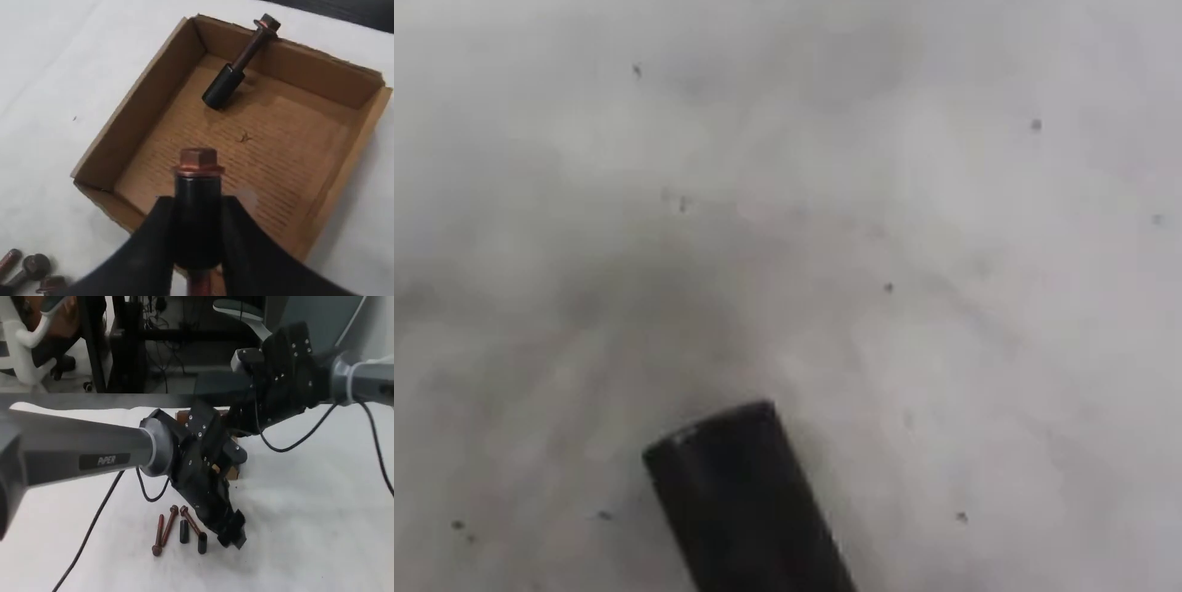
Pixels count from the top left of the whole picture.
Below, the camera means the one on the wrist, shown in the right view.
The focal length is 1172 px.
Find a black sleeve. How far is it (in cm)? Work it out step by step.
Location: (762, 554)
Opposite edges: (695, 582), (825, 524)
Apparent size = √((825 - 695)² + (582 - 524)²) = 142 px
Actual size ≈ 1.8 cm
Distance from the camera = focal length · actual size / apparent size = 1172 · 1.8 / 142 = 14.9 cm
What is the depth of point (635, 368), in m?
0.151
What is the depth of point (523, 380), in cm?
14.8
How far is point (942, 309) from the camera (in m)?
0.160
